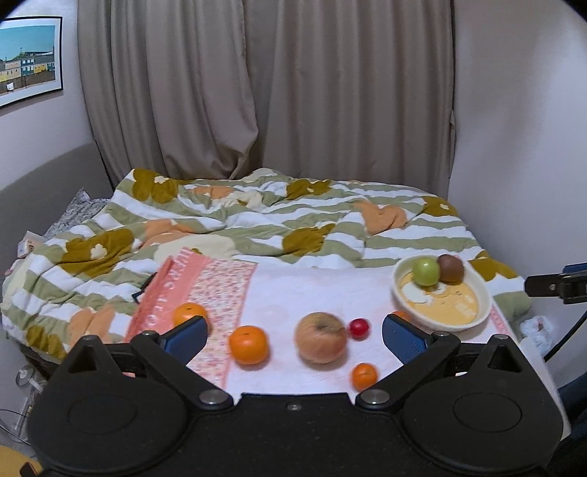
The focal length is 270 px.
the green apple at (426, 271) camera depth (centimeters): 45.3
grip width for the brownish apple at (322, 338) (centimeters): 7.2
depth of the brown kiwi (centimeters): 46.3
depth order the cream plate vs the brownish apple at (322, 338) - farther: cream plate
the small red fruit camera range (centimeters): 38.8
